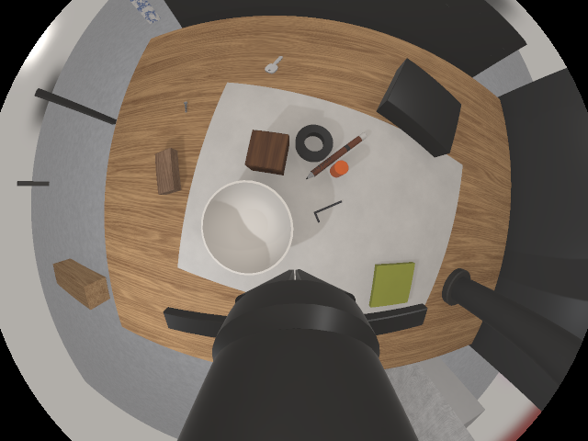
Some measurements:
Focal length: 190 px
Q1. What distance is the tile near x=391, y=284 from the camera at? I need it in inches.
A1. approximately 12.6 inches

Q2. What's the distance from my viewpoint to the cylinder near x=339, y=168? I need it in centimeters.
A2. approximately 27.2 centimeters

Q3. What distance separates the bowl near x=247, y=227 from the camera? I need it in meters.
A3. approximately 0.313 meters

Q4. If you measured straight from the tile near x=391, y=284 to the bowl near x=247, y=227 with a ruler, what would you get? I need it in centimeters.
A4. approximately 28.1 centimeters

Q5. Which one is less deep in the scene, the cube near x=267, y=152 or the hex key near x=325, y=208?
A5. the cube

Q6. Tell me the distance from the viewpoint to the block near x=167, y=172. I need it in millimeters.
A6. approximately 279 millimeters

